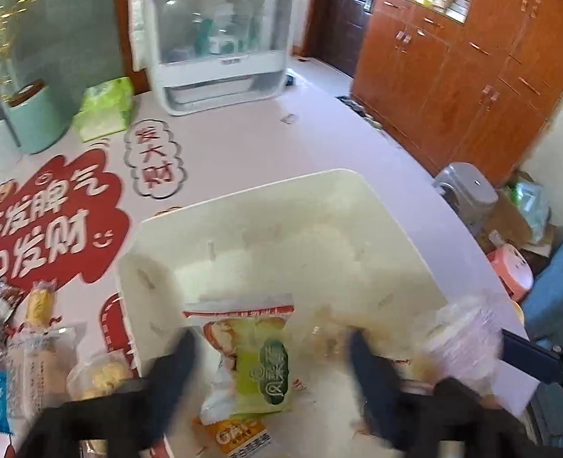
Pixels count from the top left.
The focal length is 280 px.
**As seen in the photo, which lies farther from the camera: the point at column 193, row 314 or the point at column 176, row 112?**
the point at column 176, row 112

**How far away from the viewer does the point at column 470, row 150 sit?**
Somewhere near 133.7 cm.

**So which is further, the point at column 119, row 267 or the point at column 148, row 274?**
The point at column 148, row 274 is further.

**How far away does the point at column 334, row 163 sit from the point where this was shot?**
41.9 cm, roughly.

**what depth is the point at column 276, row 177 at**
I'd say 38.2 cm.

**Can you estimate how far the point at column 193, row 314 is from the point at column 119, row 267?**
Just about 7.0 cm.

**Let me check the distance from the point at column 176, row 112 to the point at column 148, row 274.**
About 33.0 cm.

